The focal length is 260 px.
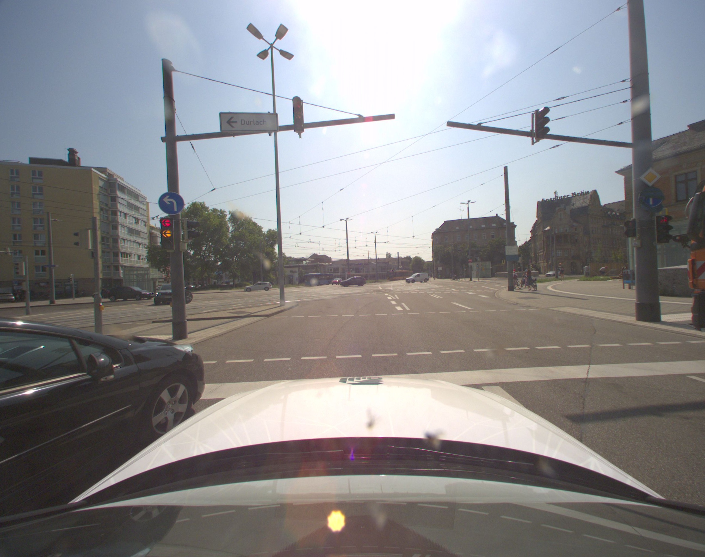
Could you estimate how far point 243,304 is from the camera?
17.4m

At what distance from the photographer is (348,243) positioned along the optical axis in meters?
56.0

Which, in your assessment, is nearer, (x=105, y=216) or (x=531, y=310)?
(x=531, y=310)

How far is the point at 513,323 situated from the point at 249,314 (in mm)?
9861

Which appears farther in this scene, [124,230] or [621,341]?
[124,230]

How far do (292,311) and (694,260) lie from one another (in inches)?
476

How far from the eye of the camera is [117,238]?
2053 inches

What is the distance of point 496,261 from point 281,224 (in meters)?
78.2

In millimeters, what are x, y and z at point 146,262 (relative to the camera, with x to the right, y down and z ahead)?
(-43489, -2884, 54291)

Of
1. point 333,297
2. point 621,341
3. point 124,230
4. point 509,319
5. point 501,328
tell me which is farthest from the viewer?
point 124,230

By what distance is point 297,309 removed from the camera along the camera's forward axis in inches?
536

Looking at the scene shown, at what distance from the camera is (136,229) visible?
191 ft

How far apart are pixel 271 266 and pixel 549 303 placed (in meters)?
68.7

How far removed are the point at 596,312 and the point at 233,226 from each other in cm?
7496

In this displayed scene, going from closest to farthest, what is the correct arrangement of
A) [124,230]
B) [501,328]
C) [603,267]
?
1. [501,328]
2. [603,267]
3. [124,230]

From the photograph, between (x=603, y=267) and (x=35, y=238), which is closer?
(x=603, y=267)

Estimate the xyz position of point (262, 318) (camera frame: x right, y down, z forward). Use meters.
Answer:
(-3.74, 1.61, 10.42)

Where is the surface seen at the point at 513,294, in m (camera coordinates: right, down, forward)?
(11.30, 1.23, 19.16)

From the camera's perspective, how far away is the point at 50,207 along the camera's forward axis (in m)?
45.7

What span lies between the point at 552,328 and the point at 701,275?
362 centimetres

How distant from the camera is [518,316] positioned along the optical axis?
390 inches

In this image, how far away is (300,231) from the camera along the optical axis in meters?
23.4

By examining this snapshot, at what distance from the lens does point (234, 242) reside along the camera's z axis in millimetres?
63194
